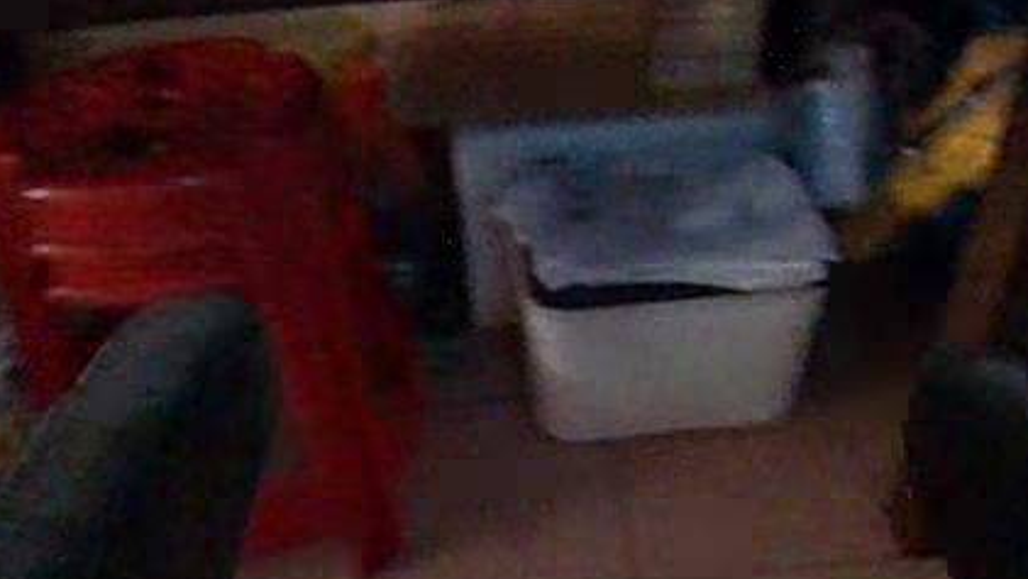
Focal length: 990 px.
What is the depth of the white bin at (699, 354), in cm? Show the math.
True size ~ 29.7 cm
Edges: (532, 368), (809, 345)
Apparent size = sqrt((809 - 532)**2 + (368 - 345)**2) = 278 px
Depth = focal length * true size / apparent size = 990 * 29.7 / 278 = 105.8 cm
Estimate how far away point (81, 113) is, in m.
0.843
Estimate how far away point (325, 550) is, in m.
1.045
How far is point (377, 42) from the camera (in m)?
1.077
